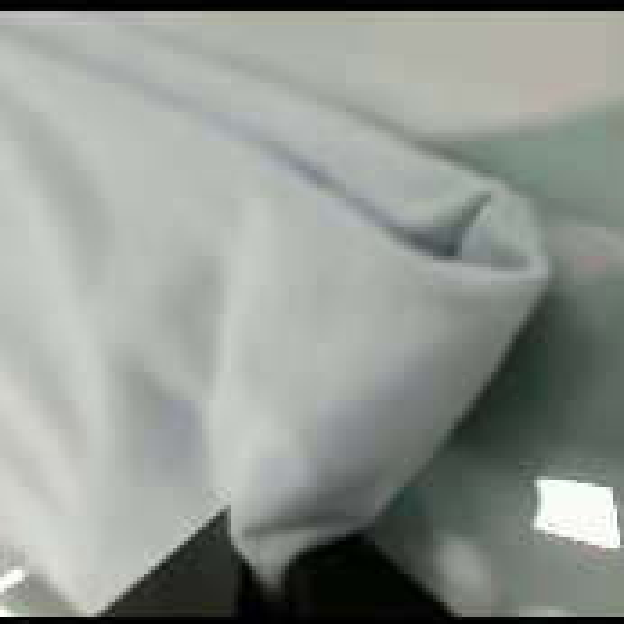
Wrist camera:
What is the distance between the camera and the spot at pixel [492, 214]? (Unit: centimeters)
Close to 13 cm.
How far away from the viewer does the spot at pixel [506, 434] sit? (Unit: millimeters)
153 mm, roughly.
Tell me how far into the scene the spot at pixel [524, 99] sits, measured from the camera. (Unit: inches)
Looks like 5 in.
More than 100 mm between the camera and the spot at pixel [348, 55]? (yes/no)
Yes
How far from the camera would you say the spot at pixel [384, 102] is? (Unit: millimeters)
About 142 mm.
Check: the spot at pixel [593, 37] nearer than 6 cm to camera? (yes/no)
No
